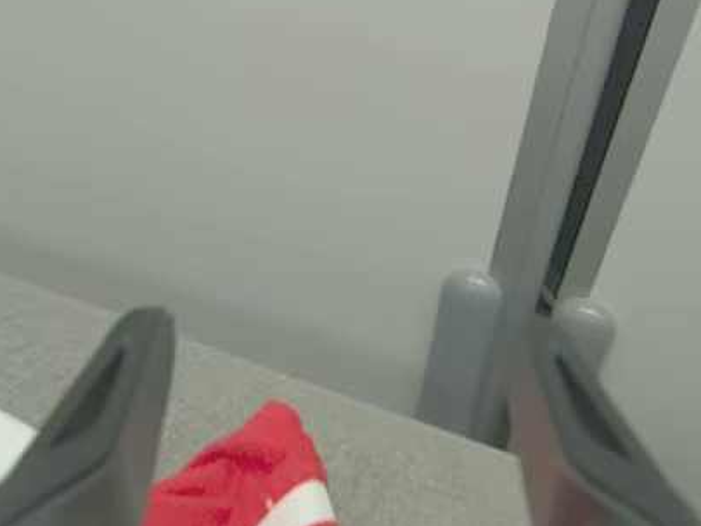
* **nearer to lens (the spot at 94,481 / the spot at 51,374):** the spot at 94,481
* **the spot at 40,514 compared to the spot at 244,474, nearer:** the spot at 40,514
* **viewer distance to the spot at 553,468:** 8 cm
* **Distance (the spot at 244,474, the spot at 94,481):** 14 cm
